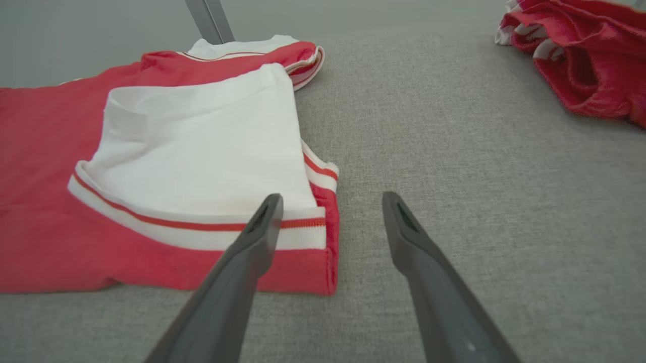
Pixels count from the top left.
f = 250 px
Which of pixel (343,65) and pixel (109,200) is at the front, depth-wise? Answer: pixel (109,200)
Guess how far the ribbed white cuff at pixel (202,227) is from the lens. Answer: 12 cm
Depth to pixel (481,210), please. Answer: 13 cm
how far apart the ribbed white cuff at pixel (202,227) and pixel (343,65) Answer: 19 cm
What's the camera's distance to pixel (124,46)? Answer: 61 cm
What distance is there between pixel (243,206) and pixel (380,72)? Answer: 17 cm
